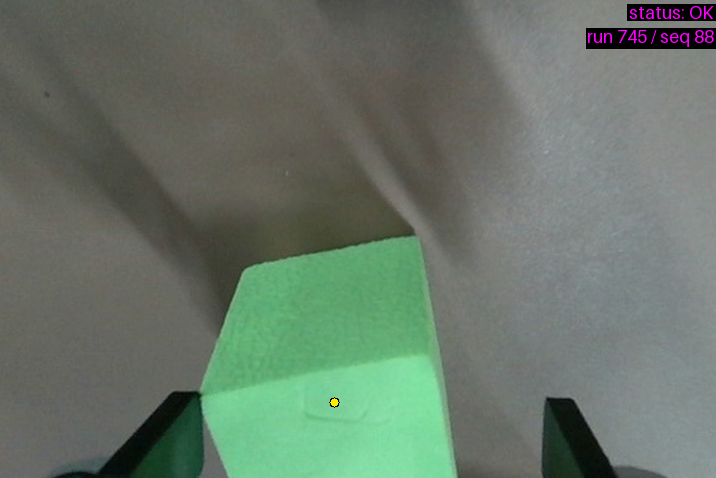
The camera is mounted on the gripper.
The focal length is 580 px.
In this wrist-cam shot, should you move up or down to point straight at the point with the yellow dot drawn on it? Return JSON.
{"value": "up"}
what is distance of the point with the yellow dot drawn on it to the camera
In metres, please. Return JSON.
{"value_m": 0.144}
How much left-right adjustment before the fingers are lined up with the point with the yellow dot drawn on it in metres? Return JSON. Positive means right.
{"right_m": -0.008}
